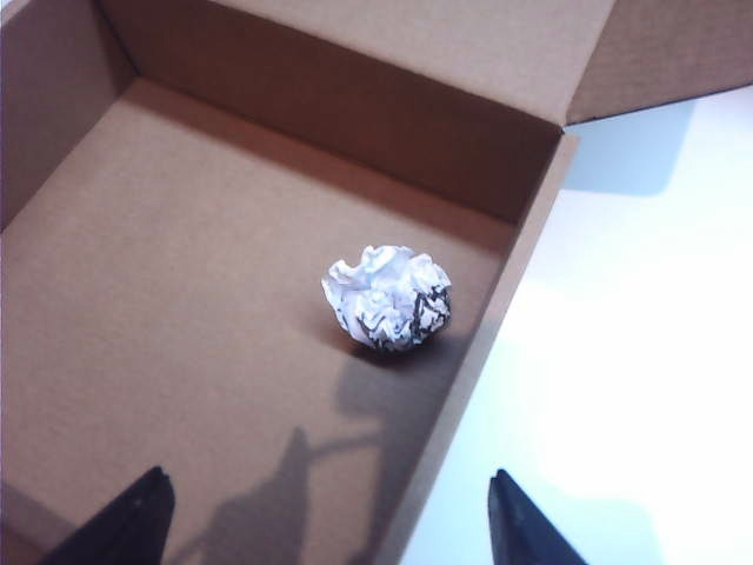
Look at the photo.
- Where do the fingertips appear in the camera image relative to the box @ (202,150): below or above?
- below
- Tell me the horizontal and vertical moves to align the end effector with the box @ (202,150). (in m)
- 0.075 m left, 0.006 m up
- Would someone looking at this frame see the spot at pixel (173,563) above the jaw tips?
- no
